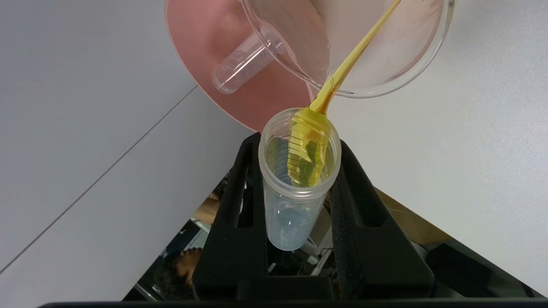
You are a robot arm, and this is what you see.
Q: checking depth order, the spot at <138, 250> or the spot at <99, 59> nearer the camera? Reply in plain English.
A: The spot at <99, 59> sits closer.
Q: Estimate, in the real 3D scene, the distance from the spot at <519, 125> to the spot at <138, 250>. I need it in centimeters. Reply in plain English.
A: About 63.0 centimetres, straight-line.
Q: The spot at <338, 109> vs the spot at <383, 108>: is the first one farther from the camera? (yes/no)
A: Yes.
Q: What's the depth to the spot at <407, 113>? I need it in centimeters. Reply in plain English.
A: Depth: 25.5 centimetres.
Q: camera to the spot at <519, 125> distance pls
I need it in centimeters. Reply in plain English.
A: The spot at <519, 125> sits about 19.9 centimetres away.
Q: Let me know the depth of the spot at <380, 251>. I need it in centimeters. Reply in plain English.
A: Looks like 7.0 centimetres.
